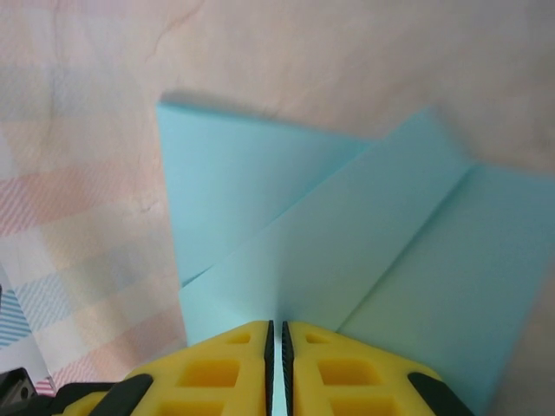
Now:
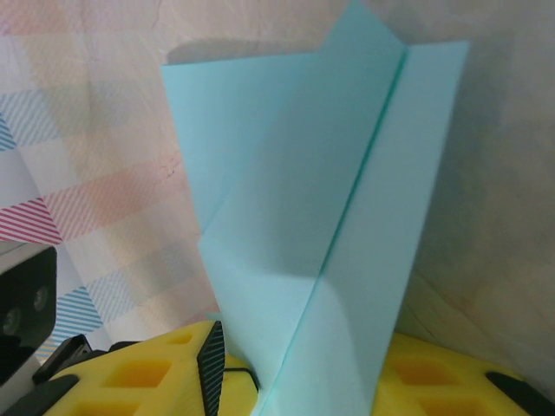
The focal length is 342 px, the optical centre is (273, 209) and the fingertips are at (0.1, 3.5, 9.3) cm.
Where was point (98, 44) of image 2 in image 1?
[72, 55]
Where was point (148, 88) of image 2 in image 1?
[131, 118]
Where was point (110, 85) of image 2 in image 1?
[81, 101]
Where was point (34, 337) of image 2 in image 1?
out of view
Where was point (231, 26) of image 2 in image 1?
[247, 87]
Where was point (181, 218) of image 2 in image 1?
[151, 256]
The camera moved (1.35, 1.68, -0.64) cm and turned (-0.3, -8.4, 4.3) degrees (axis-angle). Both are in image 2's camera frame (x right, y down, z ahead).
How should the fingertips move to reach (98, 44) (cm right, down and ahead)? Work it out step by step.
Same point in image 1: (72, 55)
Lens distortion: small
Corrected for the turn = (72, 55) rotated by (0.3, 8.4, -4.3) degrees = (124, 77)
Shift in y = 77 − 44 = 33 px
Pixels from centre = 77 − 209 = -132 px
Depth = (focal length × move down − pixels from centre × move ahead) ÷ shift = (342 × 1.68 − (-132) × (-0.64)) ÷ 33 = (574.56 − 84.48) ÷ 33 = 490.08 ÷ 33 = 14.9 cm
Right of the camera = (x − centre x) × depth ÷ focal length = (98 − 273) × 14.9 ÷ 342 = -7.6 cm
Down from the camera = (y − centre y) × depth ÷ focal length = (44 − 209) × 14.9 ÷ 342 = -7.2 cm
Offset = (right, down, depth) − fingertips = (-7.6, -7.2, 14.9) − (0.1, 3.5, 9.3) = (-7.7, -10.7, 5.6) cm
Between the fingers? no
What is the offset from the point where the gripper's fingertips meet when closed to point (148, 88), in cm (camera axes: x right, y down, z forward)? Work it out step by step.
Same point in image 1: (131, 118)
Lens distortion: small
Corrected for the turn = (131, 118) rotated by (0.3, 8.4, -4.3) degrees = (181, 129)
Shift in y = 129 − 88 = 41 px
Pixels from centre = 129 − 209 = -80 px
Depth = (focal length × move down − pixels from centre × move ahead) ÷ shift = (342 × 1.68 − (-80) × (-0.64)) ÷ 41 = (574.56 − 51.2) ÷ 41 = 523.36 ÷ 41 = 12.8 cm
Right of the camera = (x − centre x) × depth ÷ focal length = (148 − 273) × 12.8 ÷ 342 = -4.7 cm
Down from the camera = (y − centre y) × depth ÷ focal length = (88 − 209) × 12.8 ÷ 342 = -4.5 cm
Offset = (right, down, depth) − fingertips = (-4.7, -4.5, 12.8) − (0.1, 3.5, 9.3) = (-4.8, -8.0, 3.5) cm
Between the fingers? no
